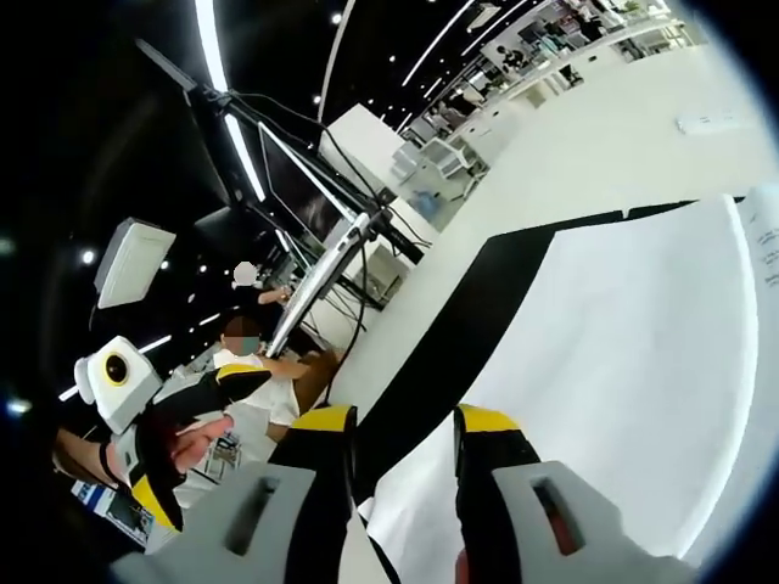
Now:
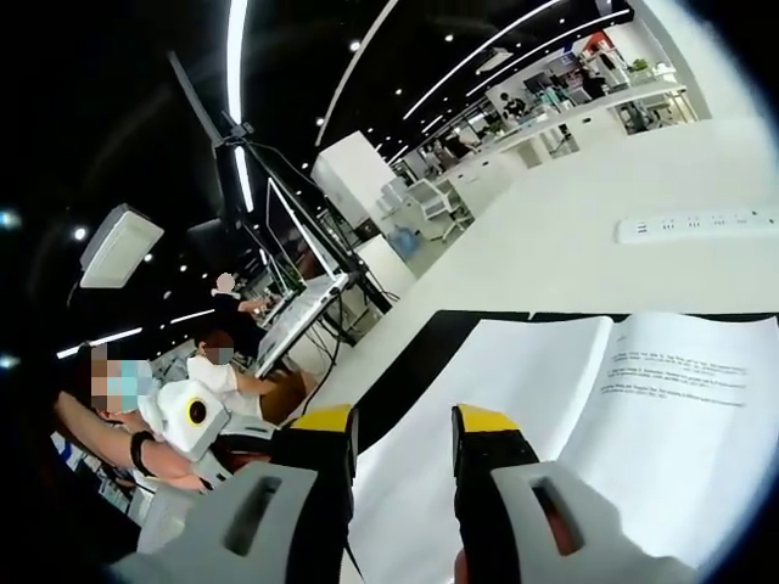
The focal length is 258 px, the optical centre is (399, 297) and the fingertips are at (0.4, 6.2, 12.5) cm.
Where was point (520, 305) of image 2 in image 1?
[602, 208]
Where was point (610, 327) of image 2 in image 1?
[736, 208]
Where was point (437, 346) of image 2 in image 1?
[503, 273]
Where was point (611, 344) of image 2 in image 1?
[747, 227]
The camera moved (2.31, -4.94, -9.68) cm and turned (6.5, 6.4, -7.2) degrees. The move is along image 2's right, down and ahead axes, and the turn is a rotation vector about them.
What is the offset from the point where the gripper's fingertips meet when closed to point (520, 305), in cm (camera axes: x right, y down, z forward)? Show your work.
Same point in image 1: (602, 208)
Lens distortion: too large to triangulate
Depth ≈ 29.3 cm
Right of the camera ≈ 14.8 cm
Down from the camera ≈ 1.1 cm
From the fingertips = (right, down, depth) - fingertips = (14.8, 1.1, 29.3) - (0.4, 6.2, 12.5) = (14.4, -5.1, 16.8) cm
Between the fingers? no
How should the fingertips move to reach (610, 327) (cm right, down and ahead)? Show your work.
Same point in image 1: (736, 208)
Lens distortion: too large to triangulate
Depth ≈ 16.2 cm
Right of the camera ≈ 17.7 cm
Down from the camera ≈ 2.6 cm
From the fingertips = (right, down, depth) - fingertips = (17.7, 2.6, 16.2) - (0.4, 6.2, 12.5) = (17.3, -3.6, 3.7) cm
Between the fingers? no
